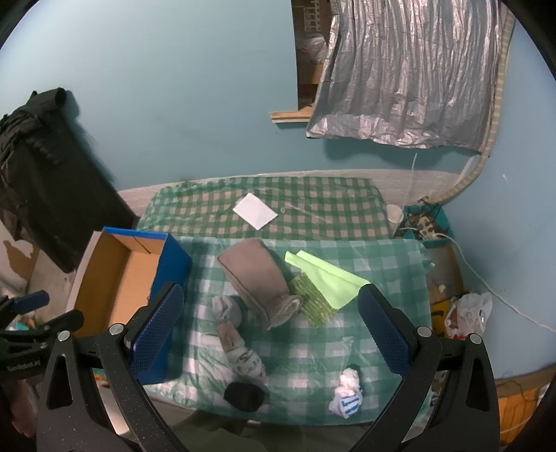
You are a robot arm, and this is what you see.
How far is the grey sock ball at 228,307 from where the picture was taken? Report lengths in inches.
Roughly 14.4 inches.
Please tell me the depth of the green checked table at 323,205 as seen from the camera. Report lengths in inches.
Roughly 36.6 inches.
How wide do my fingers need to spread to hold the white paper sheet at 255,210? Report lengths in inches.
Roughly 4.6 inches.
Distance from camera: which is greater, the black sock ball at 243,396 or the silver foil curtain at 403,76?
The silver foil curtain.
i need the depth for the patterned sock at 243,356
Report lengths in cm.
Roughly 29.8 centimetres.
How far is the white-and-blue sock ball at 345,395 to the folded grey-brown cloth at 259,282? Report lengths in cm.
Roughly 25.8 centimetres.
